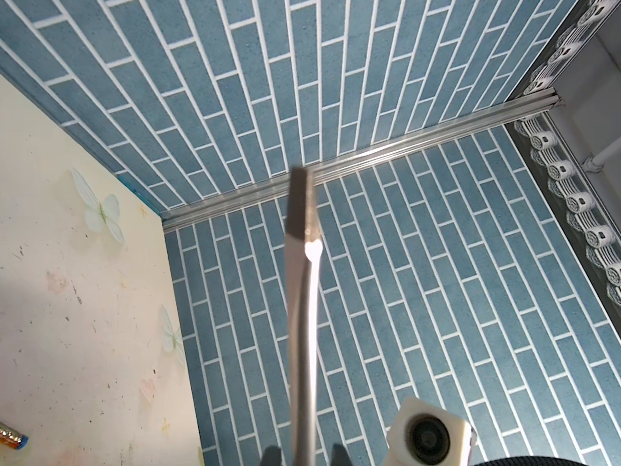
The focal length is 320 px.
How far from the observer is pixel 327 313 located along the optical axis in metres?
0.685

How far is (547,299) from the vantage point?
0.666 metres

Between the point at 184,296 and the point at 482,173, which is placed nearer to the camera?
the point at 184,296

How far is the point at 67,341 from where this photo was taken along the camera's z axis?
0.332 m

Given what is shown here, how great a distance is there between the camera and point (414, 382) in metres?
0.626

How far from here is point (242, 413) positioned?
62.8 cm

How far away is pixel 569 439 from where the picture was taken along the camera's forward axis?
1.897ft

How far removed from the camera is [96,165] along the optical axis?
51.5cm

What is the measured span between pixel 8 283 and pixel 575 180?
3.271 ft

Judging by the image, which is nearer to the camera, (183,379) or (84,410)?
(84,410)

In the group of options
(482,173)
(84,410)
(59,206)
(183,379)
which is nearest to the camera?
(84,410)

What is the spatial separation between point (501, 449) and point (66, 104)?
895 mm

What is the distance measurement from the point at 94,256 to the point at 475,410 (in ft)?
2.287

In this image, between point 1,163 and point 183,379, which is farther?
point 183,379

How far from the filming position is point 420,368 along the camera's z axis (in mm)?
635

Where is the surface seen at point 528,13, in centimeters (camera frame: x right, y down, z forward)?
(35.6, -33.1, 58.5)

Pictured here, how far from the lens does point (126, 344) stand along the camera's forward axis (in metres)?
0.436

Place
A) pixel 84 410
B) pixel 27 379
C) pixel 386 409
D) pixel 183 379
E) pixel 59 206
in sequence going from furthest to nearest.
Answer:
pixel 386 409 → pixel 183 379 → pixel 59 206 → pixel 84 410 → pixel 27 379

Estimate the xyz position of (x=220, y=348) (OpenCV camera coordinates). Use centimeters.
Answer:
(-19.6, 23.6, 67.7)

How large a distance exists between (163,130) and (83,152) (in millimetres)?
123

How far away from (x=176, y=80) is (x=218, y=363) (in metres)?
0.498

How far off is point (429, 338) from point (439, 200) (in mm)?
290

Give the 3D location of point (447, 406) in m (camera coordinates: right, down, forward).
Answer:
(0.267, 0.319, 0.608)
